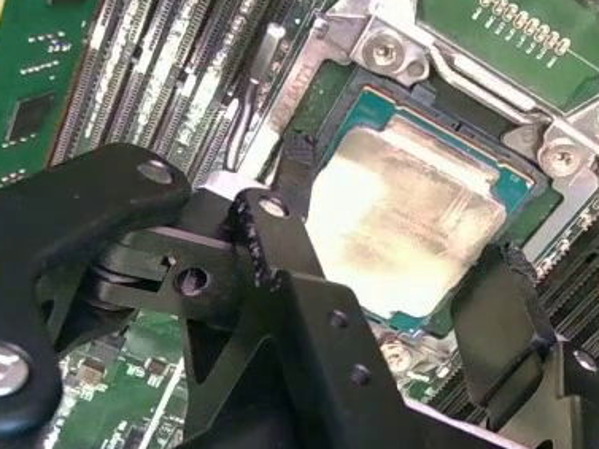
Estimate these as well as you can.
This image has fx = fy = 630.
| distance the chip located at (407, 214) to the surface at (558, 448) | 0.069 meters |
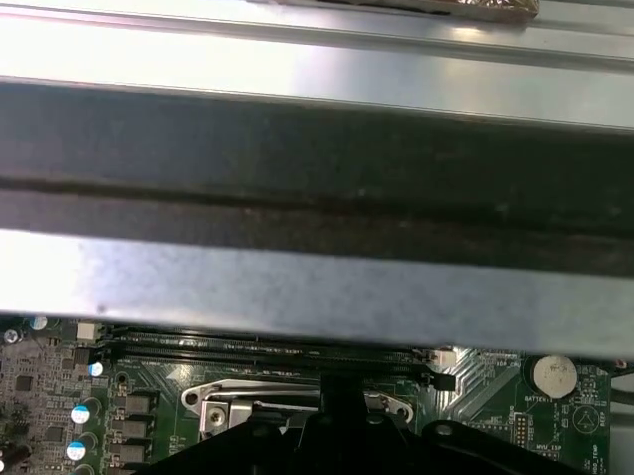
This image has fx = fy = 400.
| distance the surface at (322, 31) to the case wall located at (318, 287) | 0.220 meters |
